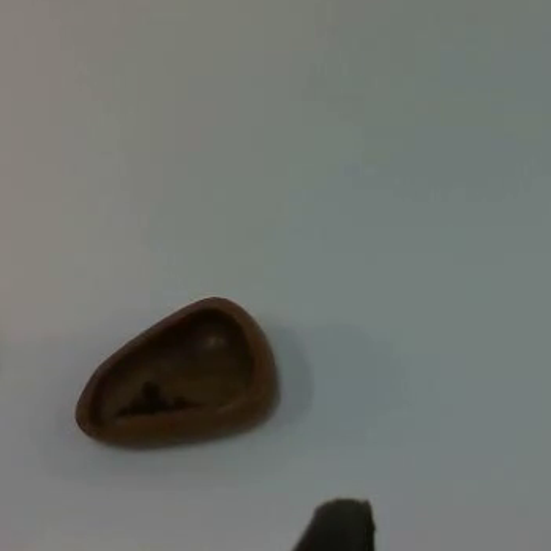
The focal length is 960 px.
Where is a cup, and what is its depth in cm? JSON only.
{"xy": [179, 373], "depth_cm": 47.7}
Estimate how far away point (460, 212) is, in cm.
54.9
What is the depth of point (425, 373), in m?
0.476
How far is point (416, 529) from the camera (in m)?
0.421
